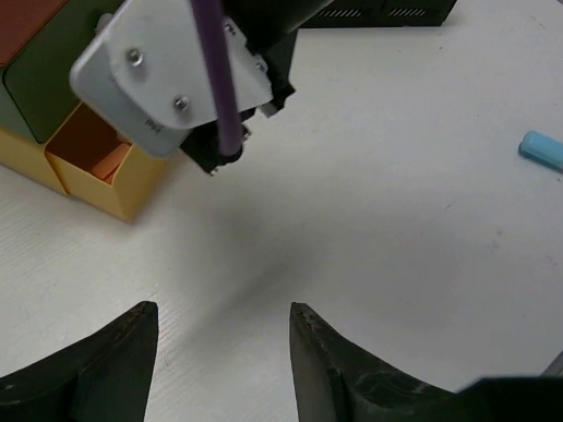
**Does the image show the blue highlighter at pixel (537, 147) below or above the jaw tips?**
In the image, the blue highlighter at pixel (537, 147) is above the jaw tips.

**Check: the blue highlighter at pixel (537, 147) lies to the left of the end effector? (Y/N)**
N

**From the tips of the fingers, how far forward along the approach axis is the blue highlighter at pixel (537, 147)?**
Along the gripper's pointing direction, the blue highlighter at pixel (537, 147) lies ahead of the fingertips by 28.3 centimeters.

